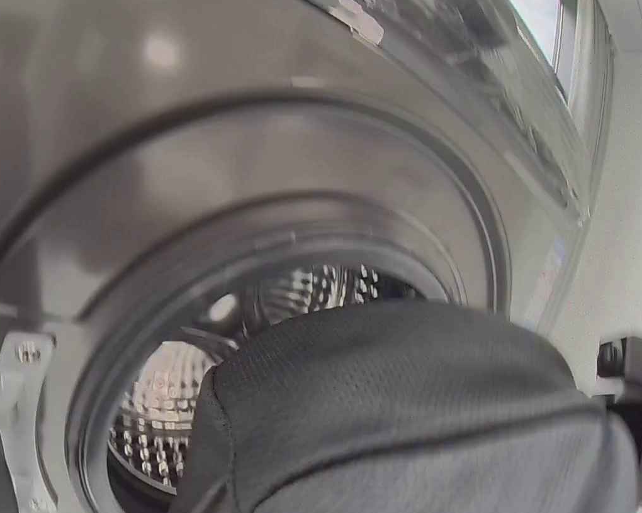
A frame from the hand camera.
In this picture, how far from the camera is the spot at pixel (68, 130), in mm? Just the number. 98
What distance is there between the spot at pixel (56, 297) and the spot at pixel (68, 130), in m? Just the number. 0.071
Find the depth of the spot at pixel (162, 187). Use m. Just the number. 0.128
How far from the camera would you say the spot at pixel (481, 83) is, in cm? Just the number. 19.7
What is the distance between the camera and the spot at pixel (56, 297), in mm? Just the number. 112
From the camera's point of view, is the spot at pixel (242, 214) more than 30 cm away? no
